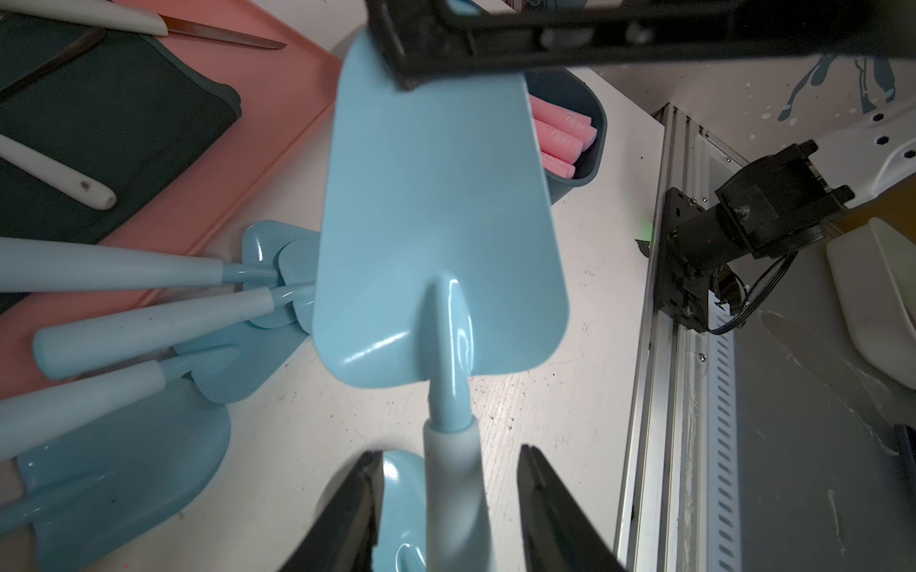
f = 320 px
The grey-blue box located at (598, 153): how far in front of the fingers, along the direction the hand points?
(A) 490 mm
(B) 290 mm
(B) 290 mm
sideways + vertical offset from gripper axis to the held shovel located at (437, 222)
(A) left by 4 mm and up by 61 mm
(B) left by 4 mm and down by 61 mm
(A) left by 4 mm and up by 61 mm
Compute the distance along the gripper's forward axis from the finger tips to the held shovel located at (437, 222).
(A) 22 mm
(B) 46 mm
(A) 22 mm
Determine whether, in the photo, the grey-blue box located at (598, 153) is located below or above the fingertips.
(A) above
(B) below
(A) above
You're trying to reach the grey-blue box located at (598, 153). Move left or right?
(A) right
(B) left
(A) right
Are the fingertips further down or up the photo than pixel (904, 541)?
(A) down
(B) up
(B) up
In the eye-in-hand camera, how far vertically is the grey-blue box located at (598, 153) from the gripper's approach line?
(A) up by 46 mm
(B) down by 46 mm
(A) up by 46 mm
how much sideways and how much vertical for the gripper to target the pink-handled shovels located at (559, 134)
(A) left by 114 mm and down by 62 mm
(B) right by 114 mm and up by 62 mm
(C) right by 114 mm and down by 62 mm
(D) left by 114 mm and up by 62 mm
(B) right by 114 mm and up by 62 mm
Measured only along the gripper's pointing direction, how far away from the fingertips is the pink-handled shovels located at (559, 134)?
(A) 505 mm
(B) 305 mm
(B) 305 mm
